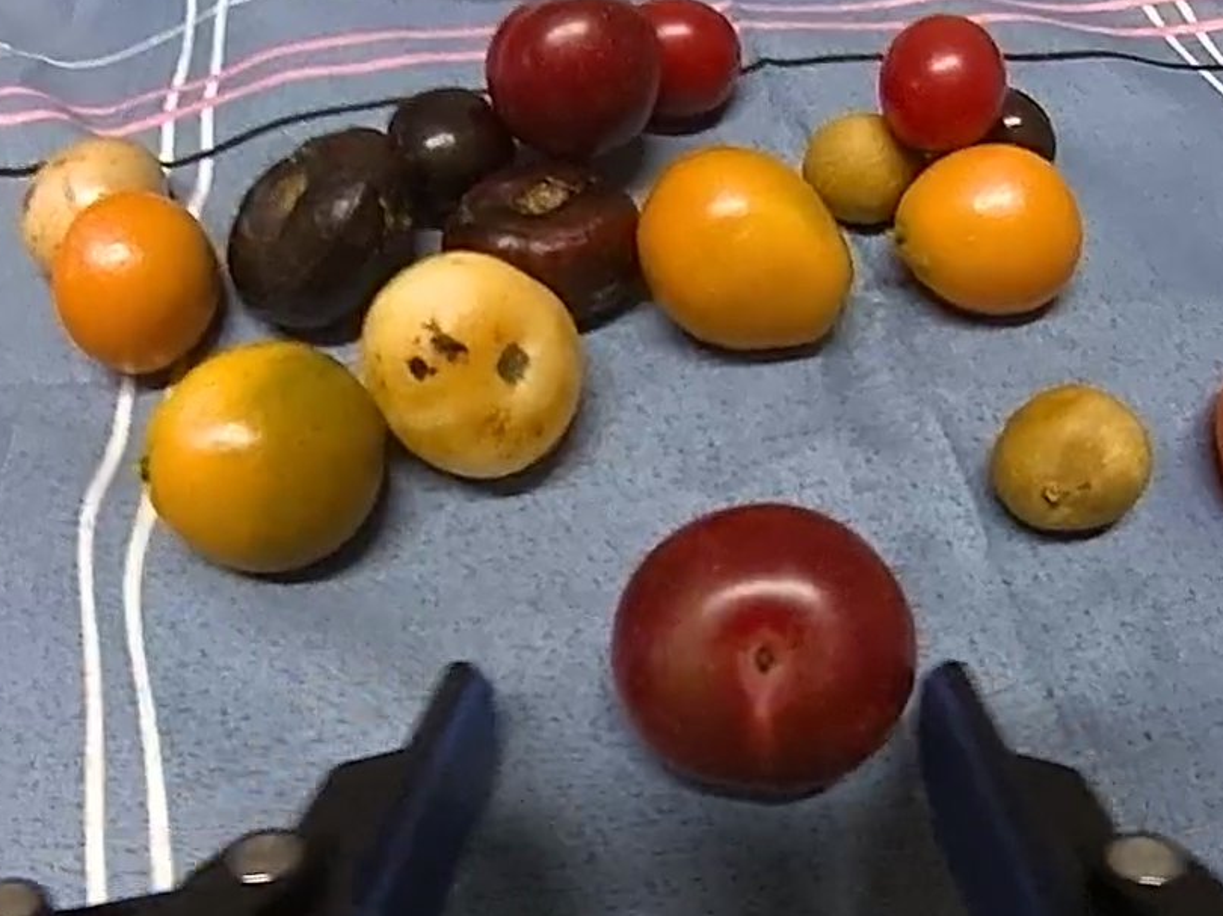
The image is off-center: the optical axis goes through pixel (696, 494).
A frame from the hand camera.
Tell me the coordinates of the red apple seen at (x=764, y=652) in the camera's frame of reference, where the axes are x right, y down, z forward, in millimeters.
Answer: [8, 26, 111]
